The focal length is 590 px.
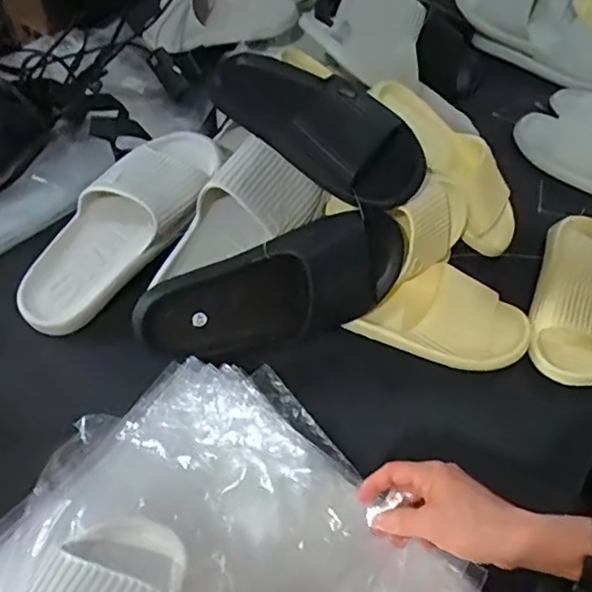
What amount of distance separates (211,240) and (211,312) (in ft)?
0.323

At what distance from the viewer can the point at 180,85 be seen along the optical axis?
91.0 cm

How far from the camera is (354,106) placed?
616mm

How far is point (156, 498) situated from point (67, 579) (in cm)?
8.9

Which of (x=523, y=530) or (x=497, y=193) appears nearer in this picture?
(x=523, y=530)

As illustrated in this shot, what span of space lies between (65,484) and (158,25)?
81.2 cm

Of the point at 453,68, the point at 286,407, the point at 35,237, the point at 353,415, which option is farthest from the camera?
the point at 453,68

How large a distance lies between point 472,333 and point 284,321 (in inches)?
8.33

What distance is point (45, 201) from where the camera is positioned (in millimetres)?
717

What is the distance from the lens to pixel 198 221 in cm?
63.5

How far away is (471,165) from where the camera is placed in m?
0.720

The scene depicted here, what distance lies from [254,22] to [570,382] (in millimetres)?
738

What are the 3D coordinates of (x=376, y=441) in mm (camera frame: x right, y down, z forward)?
(82, 148, 603)

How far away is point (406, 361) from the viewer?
2.101ft

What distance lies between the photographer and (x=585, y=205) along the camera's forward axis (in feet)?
2.725

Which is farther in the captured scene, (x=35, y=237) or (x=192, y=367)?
(x=35, y=237)

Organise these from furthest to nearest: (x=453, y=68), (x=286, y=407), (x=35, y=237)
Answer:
(x=453, y=68) > (x=35, y=237) > (x=286, y=407)

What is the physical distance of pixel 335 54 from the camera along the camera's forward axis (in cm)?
76.2

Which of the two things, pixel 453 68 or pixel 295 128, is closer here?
pixel 295 128

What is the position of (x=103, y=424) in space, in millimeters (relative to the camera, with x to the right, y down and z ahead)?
(-161, 107, 494)

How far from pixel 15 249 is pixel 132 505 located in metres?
0.368

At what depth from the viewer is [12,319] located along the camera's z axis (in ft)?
2.065

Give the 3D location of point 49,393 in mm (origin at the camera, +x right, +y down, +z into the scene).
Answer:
(-248, 98, 593)
